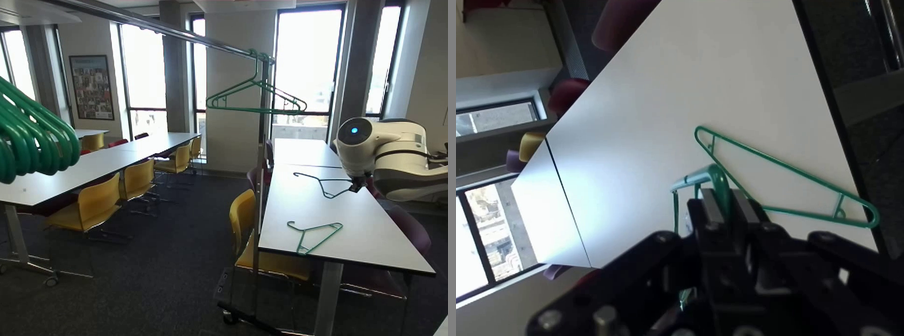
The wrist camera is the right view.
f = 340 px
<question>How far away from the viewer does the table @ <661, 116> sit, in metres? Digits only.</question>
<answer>0.906</answer>
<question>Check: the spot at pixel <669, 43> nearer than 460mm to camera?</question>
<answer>no</answer>
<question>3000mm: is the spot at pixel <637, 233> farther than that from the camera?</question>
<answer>no</answer>
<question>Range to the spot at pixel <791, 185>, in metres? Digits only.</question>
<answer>0.650</answer>
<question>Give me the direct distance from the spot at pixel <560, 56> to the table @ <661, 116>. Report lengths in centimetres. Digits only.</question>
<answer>268.7</answer>
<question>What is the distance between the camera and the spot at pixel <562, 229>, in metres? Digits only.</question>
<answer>1.973</answer>
